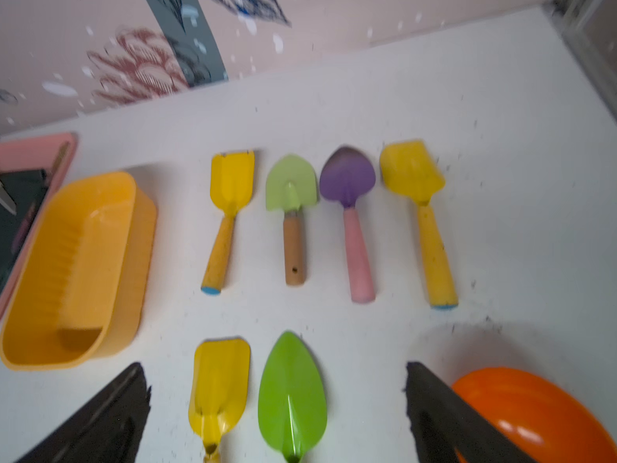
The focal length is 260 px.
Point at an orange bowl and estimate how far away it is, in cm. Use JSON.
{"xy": [532, 411], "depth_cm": 20.2}
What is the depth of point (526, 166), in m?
0.315
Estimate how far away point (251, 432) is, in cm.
27.7
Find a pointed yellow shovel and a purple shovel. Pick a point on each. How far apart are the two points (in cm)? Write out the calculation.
Pointed yellow shovel: pixel (223, 357), depth ≈ 29.8 cm
Purple shovel: pixel (346, 179), depth ≈ 33.9 cm
Gap across the image ≈ 24.5 cm
Depth gap = 33.9 - 29.8 = 4.1 cm
Total distance = √(gap across the image² + depth gap²) = √(24.5² + 4.1²) = 24.8 cm
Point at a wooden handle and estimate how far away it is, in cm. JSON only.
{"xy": [441, 290], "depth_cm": 26.4}
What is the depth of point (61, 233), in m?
0.395
